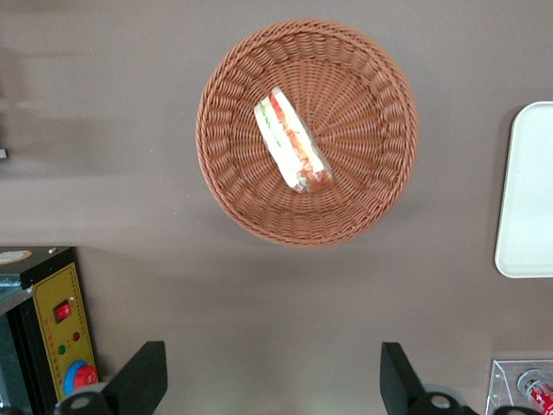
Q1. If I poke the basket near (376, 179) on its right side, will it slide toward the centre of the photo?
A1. yes

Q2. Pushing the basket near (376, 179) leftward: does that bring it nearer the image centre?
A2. yes

